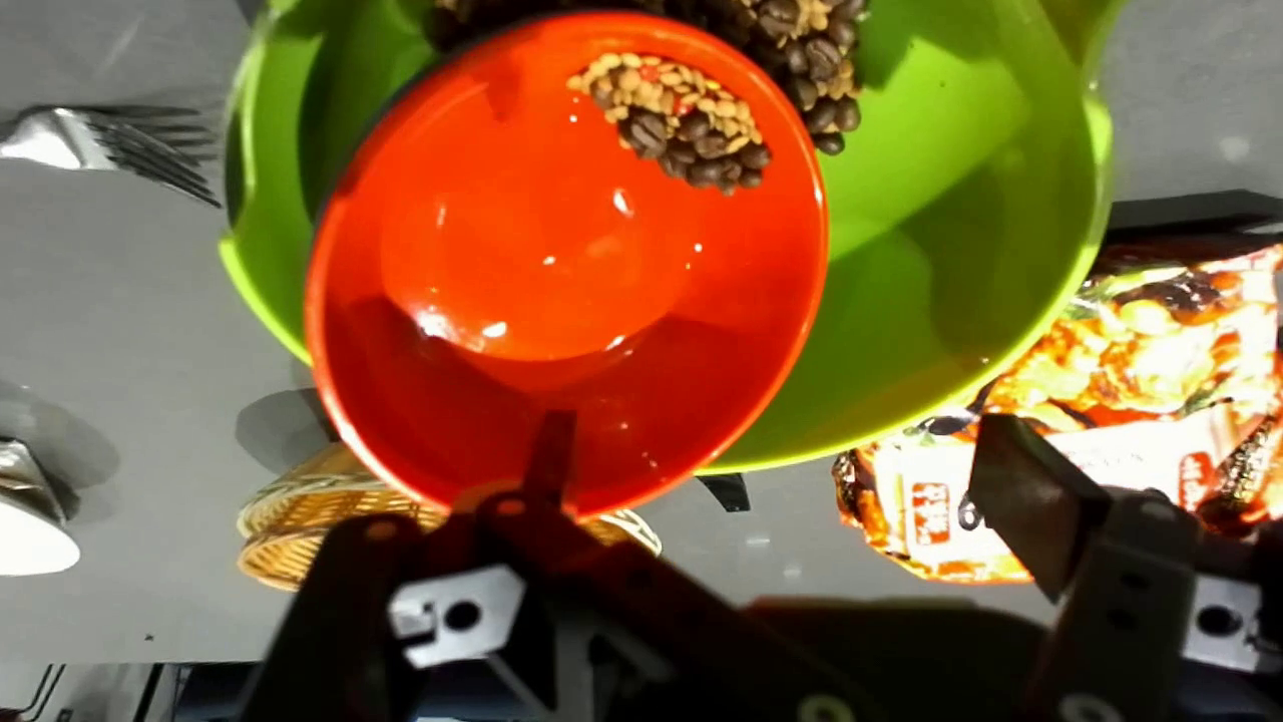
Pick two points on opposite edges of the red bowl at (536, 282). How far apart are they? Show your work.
Real size ≈ 13.0 cm
Opposite edges: (314, 245), (822, 278)
Size in pixels = √((822 - 314)² + (278 - 245)²) = 509 px
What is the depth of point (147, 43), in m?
0.213
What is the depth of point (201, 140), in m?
0.241
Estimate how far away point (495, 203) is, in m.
0.213
